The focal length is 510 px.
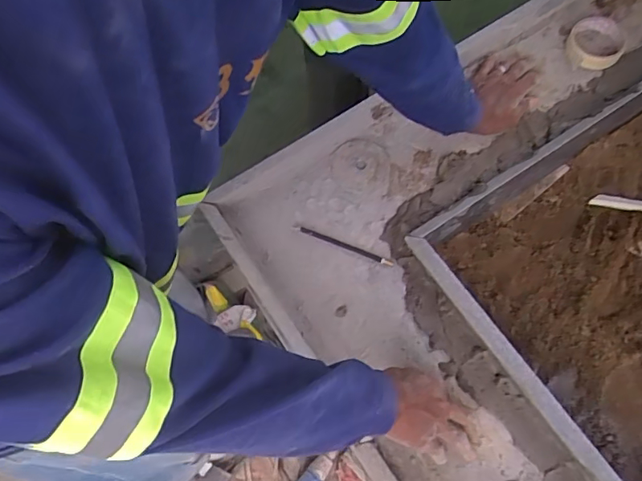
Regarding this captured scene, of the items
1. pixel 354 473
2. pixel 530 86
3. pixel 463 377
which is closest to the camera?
pixel 463 377

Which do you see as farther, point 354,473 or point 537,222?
point 354,473

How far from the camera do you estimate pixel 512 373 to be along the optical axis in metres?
0.631

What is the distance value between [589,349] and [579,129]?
0.301m

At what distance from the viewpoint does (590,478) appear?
58.2 centimetres

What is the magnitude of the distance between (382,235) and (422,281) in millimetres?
85

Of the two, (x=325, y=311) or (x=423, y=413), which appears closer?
(x=423, y=413)

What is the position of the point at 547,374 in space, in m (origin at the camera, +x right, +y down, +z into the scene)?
(0.318, 0.188, 0.721)

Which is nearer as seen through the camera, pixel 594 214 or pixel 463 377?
pixel 463 377

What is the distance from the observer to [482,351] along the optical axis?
65.4 centimetres

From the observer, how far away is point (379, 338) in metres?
0.674

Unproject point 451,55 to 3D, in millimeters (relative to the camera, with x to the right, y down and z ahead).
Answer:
(143, -204, 571)

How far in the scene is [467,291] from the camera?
653 millimetres

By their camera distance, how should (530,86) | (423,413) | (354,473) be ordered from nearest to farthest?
(423,413) → (530,86) → (354,473)

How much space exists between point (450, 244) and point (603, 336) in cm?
23.5

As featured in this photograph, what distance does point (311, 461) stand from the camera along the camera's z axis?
1.270 meters

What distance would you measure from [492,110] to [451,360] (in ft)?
1.128

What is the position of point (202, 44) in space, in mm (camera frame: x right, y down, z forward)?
(-60, -99, 260)

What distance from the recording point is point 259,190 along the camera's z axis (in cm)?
73.5

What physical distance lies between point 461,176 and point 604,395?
1.121ft

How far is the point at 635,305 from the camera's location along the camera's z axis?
728mm

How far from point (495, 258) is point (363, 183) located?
0.221 m

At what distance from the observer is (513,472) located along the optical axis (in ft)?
2.013
